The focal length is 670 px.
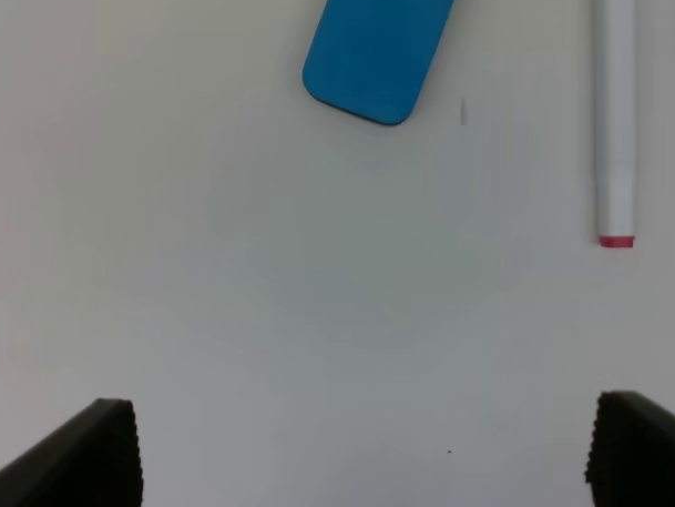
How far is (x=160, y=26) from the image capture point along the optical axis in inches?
10.28

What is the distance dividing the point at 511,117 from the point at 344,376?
12.0 cm

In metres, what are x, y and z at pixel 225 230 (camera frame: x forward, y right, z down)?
(0.264, -0.044, -0.009)

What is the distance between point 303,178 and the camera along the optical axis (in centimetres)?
26.3

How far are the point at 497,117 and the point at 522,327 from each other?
0.270 ft

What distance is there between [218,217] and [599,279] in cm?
14.9

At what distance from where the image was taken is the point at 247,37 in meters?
0.261

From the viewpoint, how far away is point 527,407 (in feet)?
0.856

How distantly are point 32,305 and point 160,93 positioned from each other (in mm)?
96

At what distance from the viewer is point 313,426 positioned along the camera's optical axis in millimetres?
264

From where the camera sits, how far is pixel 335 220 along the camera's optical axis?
262mm

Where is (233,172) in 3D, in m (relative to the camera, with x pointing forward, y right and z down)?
(0.263, -0.041, -0.032)

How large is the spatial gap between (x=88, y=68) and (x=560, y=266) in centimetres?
19.8

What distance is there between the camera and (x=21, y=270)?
26.5 cm

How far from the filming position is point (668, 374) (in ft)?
0.854

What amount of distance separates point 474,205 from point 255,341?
10.1 centimetres

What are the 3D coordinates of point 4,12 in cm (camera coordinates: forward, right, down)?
(25.9, -12.6, -9.1)

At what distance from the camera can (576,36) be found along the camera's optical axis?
0.847ft
